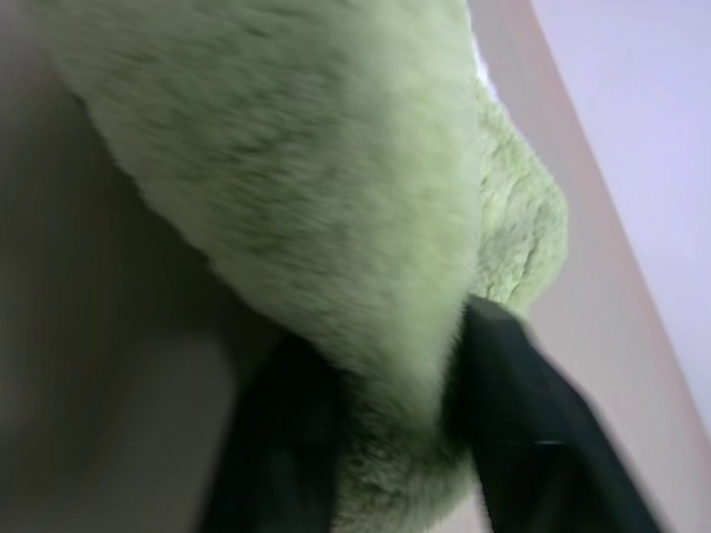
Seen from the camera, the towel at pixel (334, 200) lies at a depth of 2 inches.
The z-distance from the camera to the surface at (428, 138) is 2 inches.
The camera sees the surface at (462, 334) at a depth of 3 inches.
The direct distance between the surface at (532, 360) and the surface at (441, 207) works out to 1 inch.
